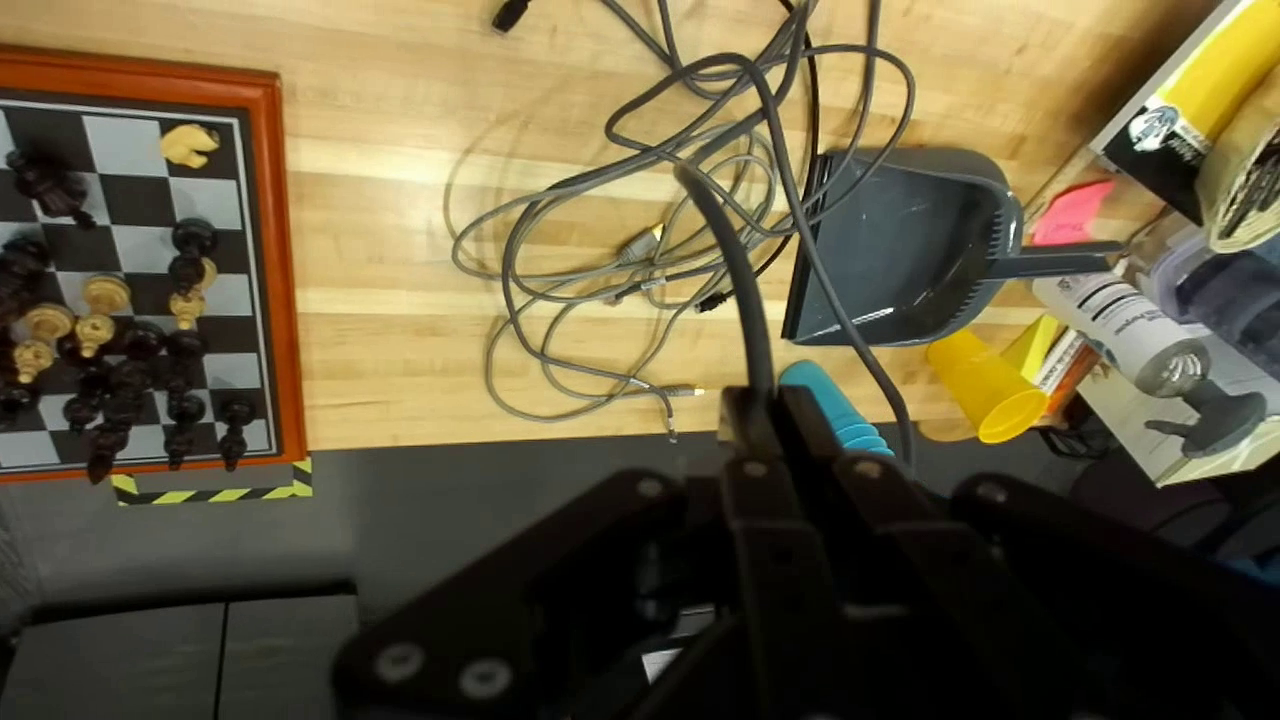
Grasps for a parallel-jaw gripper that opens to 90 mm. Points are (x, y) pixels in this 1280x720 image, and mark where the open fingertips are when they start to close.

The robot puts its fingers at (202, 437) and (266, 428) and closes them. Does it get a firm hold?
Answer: Yes

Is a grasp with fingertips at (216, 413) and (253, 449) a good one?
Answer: Yes

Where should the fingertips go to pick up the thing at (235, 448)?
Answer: [[209, 434], [259, 428]]

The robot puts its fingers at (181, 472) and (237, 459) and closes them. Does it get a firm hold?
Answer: No

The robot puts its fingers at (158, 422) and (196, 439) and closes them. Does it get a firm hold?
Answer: Yes

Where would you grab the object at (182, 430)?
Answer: [[155, 418], [202, 438]]

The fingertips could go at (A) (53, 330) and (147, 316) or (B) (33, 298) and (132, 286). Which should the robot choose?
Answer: A

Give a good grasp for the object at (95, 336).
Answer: [[72, 336], [127, 303]]

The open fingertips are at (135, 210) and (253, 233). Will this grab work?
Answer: No

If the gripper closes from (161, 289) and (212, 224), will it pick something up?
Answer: Yes

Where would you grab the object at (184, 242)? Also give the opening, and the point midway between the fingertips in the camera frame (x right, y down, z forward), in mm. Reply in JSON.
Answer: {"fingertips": [[154, 280], [220, 234]], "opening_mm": 56, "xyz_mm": [-299, -68, 484]}

